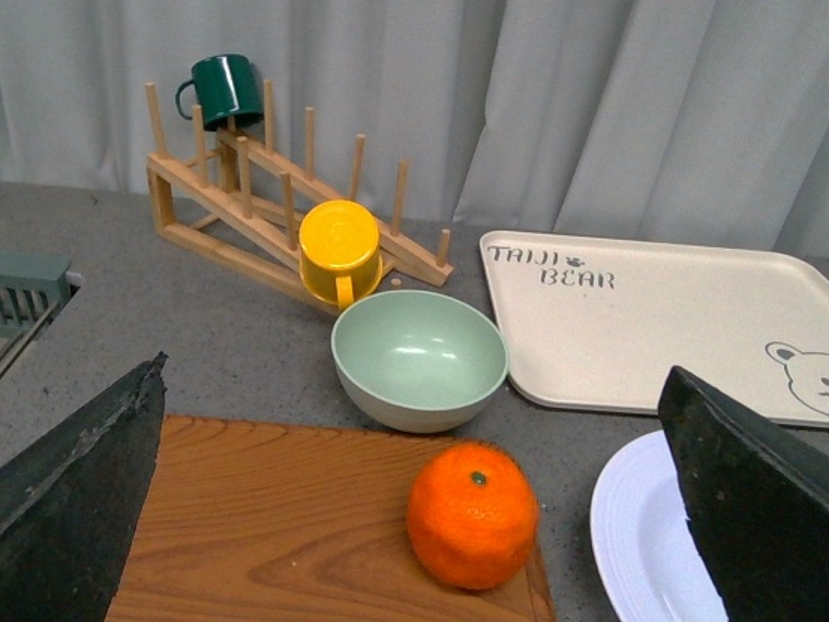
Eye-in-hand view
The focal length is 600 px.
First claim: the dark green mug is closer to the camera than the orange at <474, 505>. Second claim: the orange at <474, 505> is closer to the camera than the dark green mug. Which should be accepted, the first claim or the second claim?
The second claim.
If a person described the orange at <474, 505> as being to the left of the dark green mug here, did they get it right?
No.
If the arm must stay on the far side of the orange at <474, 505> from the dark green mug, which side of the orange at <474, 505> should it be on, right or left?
Right.
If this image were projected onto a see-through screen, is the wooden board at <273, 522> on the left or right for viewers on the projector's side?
Left.
